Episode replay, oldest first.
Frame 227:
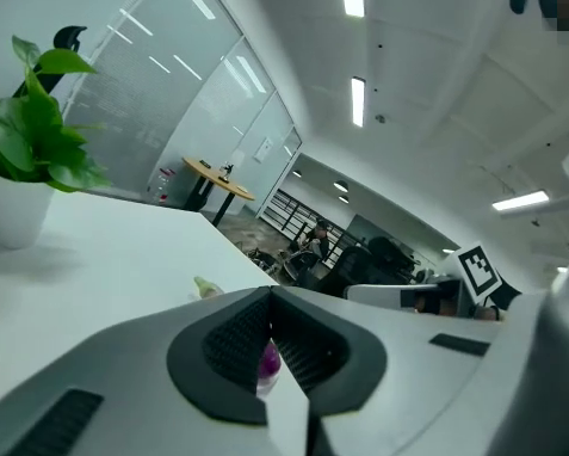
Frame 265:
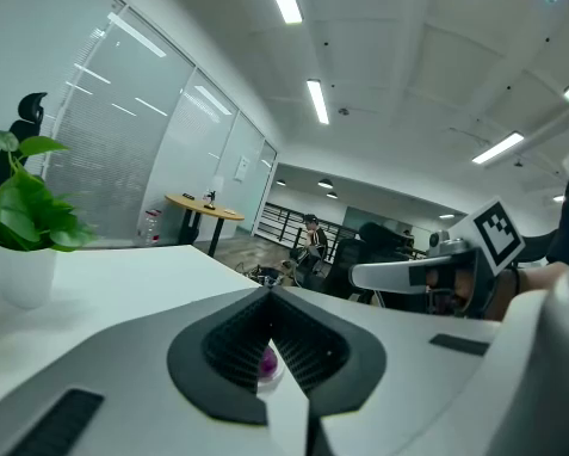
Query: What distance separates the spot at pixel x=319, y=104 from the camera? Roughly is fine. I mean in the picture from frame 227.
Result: 3.3 metres.
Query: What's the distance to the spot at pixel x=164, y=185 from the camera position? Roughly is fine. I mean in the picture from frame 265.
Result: Approximately 1.9 metres.
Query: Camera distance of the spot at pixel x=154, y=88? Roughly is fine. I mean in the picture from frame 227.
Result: Maybe 1.1 metres.
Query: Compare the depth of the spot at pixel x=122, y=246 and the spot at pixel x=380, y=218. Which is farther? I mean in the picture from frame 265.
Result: The spot at pixel x=380, y=218 is deeper.
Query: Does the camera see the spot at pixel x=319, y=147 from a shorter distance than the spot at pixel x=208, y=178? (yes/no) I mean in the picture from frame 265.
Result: No.
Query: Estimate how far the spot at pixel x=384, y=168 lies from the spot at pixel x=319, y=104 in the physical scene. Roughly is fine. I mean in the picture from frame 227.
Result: Looks like 2.0 metres.
